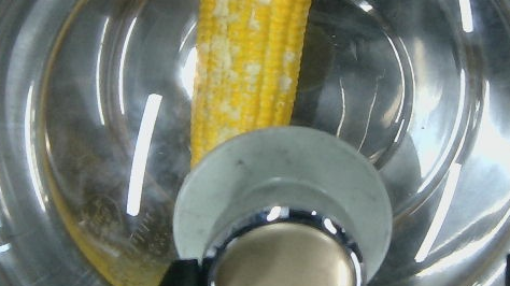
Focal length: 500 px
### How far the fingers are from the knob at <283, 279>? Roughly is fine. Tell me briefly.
From the fingertips, the distance to the knob at <283, 279> comes to 0.03 meters.

